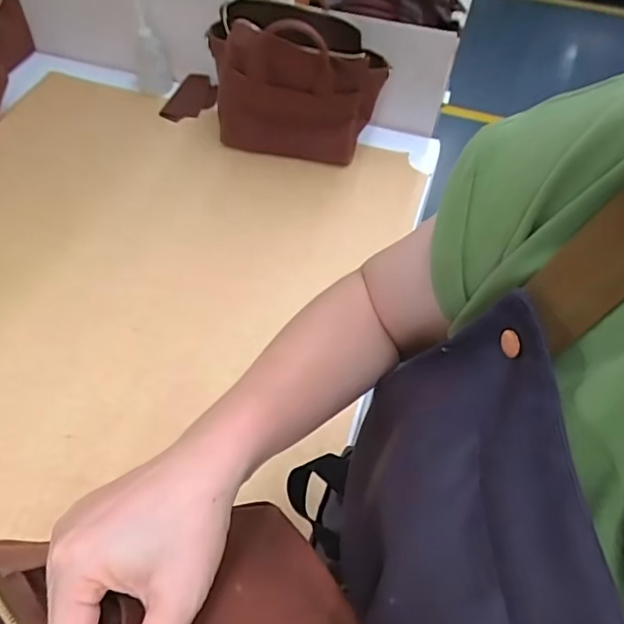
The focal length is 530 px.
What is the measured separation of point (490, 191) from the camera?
0.251 metres

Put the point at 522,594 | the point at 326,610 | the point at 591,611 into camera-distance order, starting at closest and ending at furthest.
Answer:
the point at 591,611
the point at 522,594
the point at 326,610

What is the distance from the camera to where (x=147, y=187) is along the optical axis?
2.817ft

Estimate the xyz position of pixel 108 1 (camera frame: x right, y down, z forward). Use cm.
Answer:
(-35.7, -54.5, 90.8)

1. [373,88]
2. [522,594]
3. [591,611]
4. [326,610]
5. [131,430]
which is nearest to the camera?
[591,611]

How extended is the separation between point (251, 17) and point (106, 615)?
0.792m

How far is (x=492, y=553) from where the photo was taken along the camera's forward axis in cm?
20.6

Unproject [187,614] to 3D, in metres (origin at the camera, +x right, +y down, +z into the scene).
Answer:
(-0.057, 0.138, 0.242)

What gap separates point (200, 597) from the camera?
0.246 metres

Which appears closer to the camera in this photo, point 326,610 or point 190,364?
point 326,610

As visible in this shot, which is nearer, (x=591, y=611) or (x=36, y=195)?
(x=591, y=611)

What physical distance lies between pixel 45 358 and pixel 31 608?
440 mm

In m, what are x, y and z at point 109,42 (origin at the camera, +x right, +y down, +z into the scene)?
(-0.407, -0.540, 1.040)

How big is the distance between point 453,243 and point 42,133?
84.0 centimetres

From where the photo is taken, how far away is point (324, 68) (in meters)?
0.739

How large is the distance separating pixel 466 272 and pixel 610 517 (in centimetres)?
12.5

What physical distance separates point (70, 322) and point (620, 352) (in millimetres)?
655

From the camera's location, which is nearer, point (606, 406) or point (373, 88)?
point (606, 406)

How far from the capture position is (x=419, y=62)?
83.5cm

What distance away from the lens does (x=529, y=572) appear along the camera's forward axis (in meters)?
0.190

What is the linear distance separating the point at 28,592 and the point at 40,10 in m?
1.122

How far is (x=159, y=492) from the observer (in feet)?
0.812

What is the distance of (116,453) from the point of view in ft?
2.010
